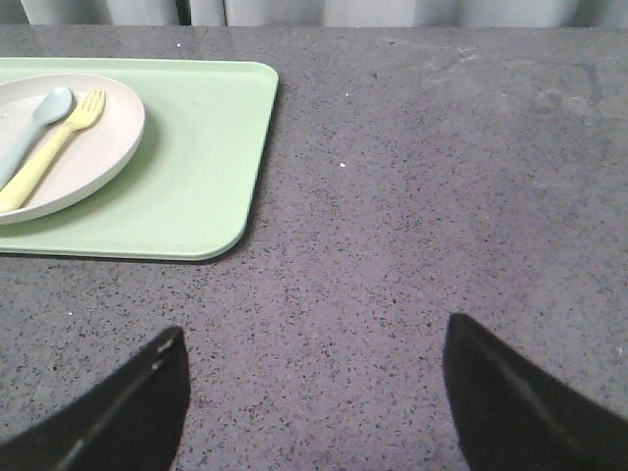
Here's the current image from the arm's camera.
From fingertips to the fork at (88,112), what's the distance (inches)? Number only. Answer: 17.1
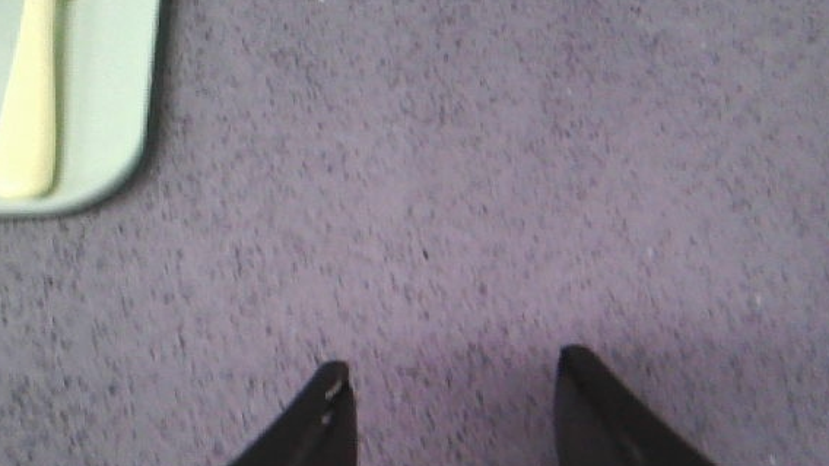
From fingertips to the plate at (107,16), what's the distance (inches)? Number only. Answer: 11.1
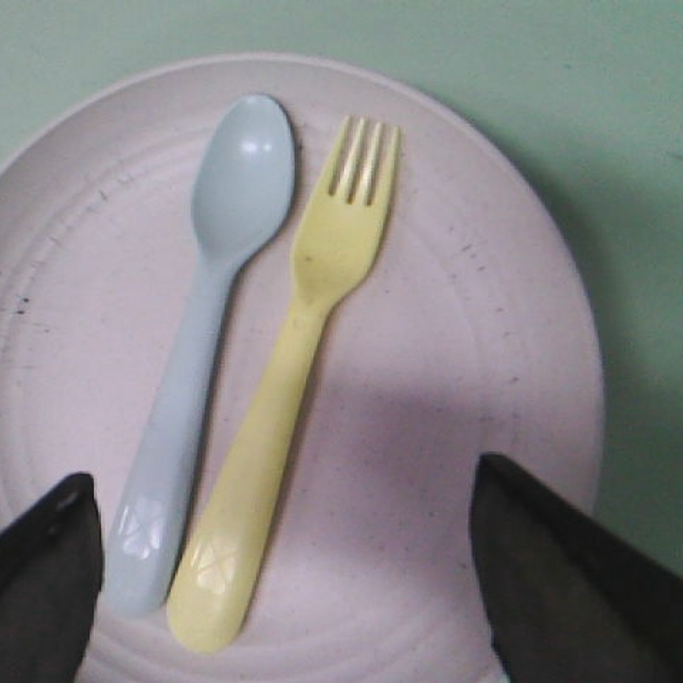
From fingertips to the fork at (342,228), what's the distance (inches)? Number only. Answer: 4.5
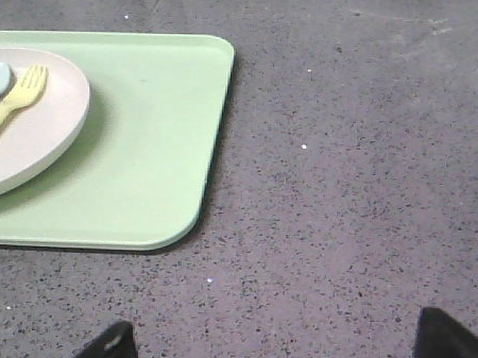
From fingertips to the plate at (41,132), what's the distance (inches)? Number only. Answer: 15.1
